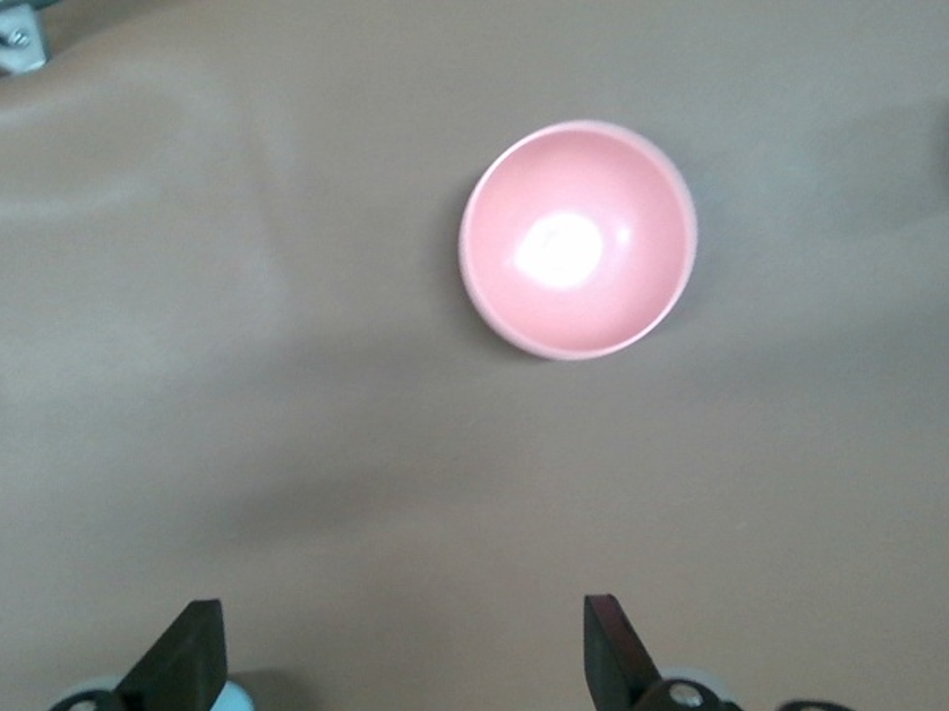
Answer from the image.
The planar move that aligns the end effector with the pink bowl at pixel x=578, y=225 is ten centimetres right and thirteen centimetres up.
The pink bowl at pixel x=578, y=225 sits thirty-nine centimetres from the camera.
